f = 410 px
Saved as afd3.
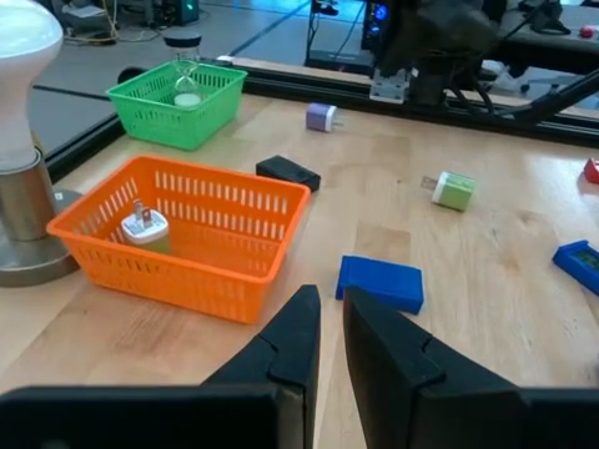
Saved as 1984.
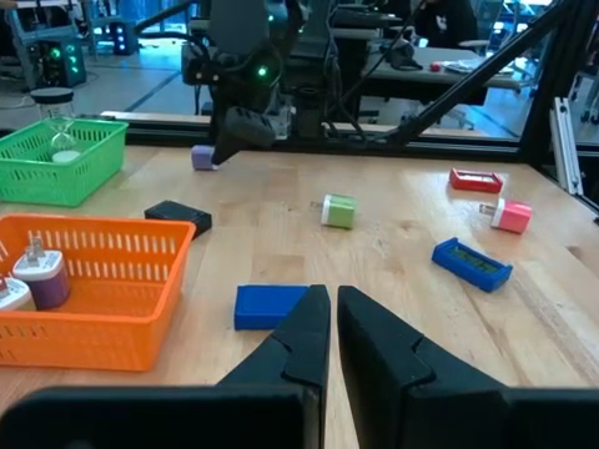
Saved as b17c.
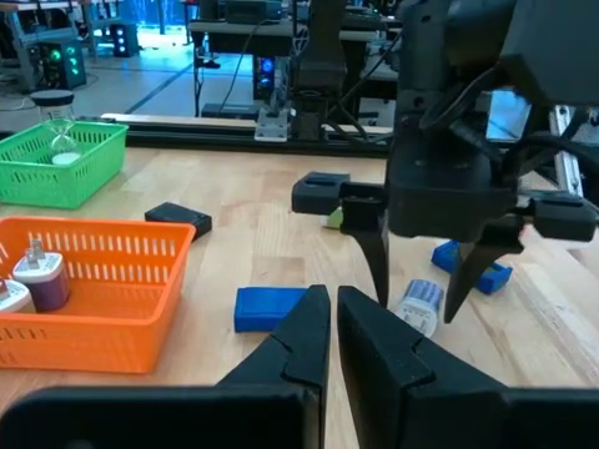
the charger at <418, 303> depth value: 289 mm
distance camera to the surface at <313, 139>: 640 mm
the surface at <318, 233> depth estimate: 424 mm
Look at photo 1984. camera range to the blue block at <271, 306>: 296 mm
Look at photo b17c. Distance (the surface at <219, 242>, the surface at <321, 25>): 325 mm
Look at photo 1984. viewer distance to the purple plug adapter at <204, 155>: 534 mm
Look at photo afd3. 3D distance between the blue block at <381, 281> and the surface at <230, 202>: 137 mm
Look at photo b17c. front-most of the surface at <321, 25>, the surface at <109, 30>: The surface at <321, 25>
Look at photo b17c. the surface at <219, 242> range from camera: 398 mm
